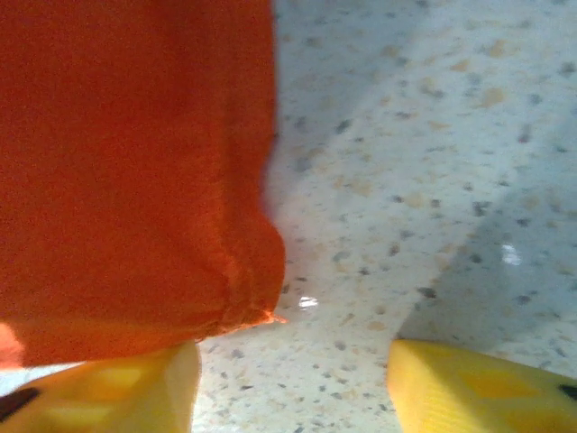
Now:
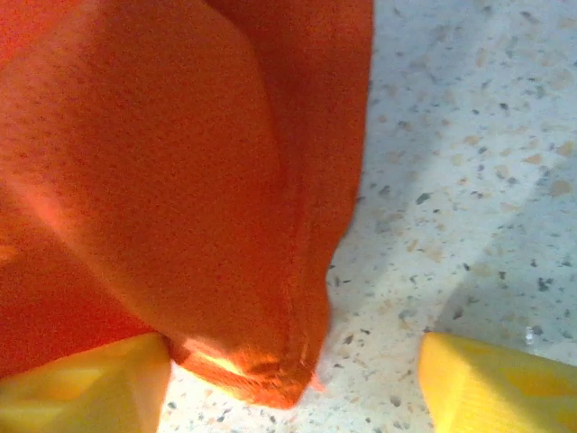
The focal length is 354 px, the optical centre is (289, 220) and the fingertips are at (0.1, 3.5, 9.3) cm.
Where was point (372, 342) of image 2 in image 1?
[311, 289]
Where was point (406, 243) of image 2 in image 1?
[331, 179]
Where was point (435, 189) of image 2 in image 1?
[355, 115]
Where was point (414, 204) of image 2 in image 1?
[334, 134]
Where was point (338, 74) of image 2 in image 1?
out of view
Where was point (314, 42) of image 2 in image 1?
out of view
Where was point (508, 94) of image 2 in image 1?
out of view
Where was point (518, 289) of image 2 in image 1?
[454, 216]
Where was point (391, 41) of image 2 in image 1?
out of view
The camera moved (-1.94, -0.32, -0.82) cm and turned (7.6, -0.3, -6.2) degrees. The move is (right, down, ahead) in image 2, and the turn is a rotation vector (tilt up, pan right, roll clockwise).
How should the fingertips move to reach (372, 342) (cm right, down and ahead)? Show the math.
Same point in image 1: (311, 289)
Lens distortion: small
Corrected for the turn = (311, 289) rotated by (-7.6, 0.3, 6.2) degrees = (303, 341)
Parallax in x = 303 - 372 = -69 px
Pixels from centre = 303 - 289 = 14 px
Depth = (focal length × move right - pixels from centre × move ahead) / parallax = (354 × (-1.94) - 14 × (-0.82)) / (-69) = (-686.76 - (-11.48)) / (-69) = -675.28 / (-69) = 9.8 cm
Right of the camera = (x - centre x) × depth / focal length = (372 - 289) × 9.8 / 354 = 2.3 cm
Down from the camera = (y - centre y) × depth / focal length = (342 - 220) × 9.8 / 354 = 3.4 cm
Offset = (right, down, depth) - fingertips = (2.3, 3.4, 9.8) - (0.1, 3.5, 9.3) = (2.2, -0.1, 0.5) cm
If I closed now, would that point be between the fingertips? maybe
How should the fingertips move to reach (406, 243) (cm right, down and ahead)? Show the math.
Same point in image 1: (331, 179)
Lens distortion: small
Corrected for the turn = (331, 179) rotated by (-7.6, 0.3, 6.2) degrees = (334, 231)
Parallax in x = 334 - 406 = -72 px
Pixels from centre = 334 - 289 = 45 px
Depth = (focal length × move right - pixels from centre × move ahead) / parallax = (354 × (-1.94) - 45 × (-0.82)) / (-72) = (-686.76 - (-36.9)) / (-72) = -649.86 / (-72) = 9.0 cm
Right of the camera = (x - centre x) × depth / focal length = (406 - 289) × 9.0 / 354 = 3.0 cm
Down from the camera = (y - centre y) × depth / focal length = (243 - 220) × 9.0 / 354 = 0.6 cm
Offset = (right, down, depth) - fingertips = (3.0, 0.6, 9.0) - (0.1, 3.5, 9.3) = (2.9, -2.9, -0.3) cm
If I closed now, would that point be between the fingertips? no
